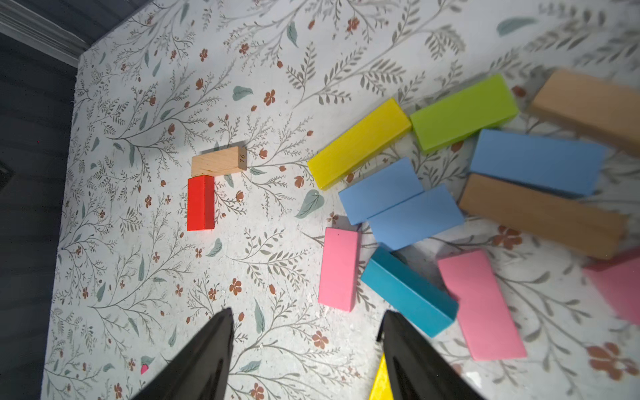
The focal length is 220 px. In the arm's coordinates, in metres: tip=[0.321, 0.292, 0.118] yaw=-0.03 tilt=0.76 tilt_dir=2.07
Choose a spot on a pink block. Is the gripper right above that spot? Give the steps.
Pink block: pixel (338, 269)
Spot straight below the gripper: (361, 285)
Offset right in the image ≈ -0.019 m
Offset up in the image ≈ 0.010 m
Image right, in the arm's axes = (cos(yaw), sin(yaw)) = (cos(-0.03), sin(-0.03)) = (1.000, -0.030)
Image up, in the arm's axes = (-sin(yaw), cos(yaw)) = (0.030, 1.000)
Move = offset right × image right + offset up × image up = -0.019 × (1.000, -0.030) + 0.010 × (0.030, 1.000) = (-0.019, 0.011) m
Target = tip + move = (0.321, 0.292) + (-0.019, 0.011) = (0.302, 0.303) m
Length of the move = √((-0.019)² + 0.011²) = 0.022 m
Lined up (within 0.02 m)? 0.022 ≥ 0.02, so no
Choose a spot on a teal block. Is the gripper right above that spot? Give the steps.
Teal block: pixel (408, 291)
Spot straight below the gripper: (361, 285)
Offset right in the image ≈ 0.034 m
Offset up in the image ≈ 0.002 m
Image right, in the arm's axes = (cos(yaw), sin(yaw)) = (cos(-0.03), sin(-0.03)) = (1.000, -0.030)
Image up, in the arm's axes = (-sin(yaw), cos(yaw)) = (0.030, 1.000)
Move = offset right × image right + offset up × image up = 0.034 × (1.000, -0.030) + 0.002 × (0.030, 1.000) = (0.034, 0.001) m
Target = tip + move = (0.321, 0.292) + (0.034, 0.001) = (0.355, 0.293) m
Length of the move = √(0.034² + 0.001²) = 0.034 m
Lined up (within 0.02 m)? 0.034 ≥ 0.02, so no
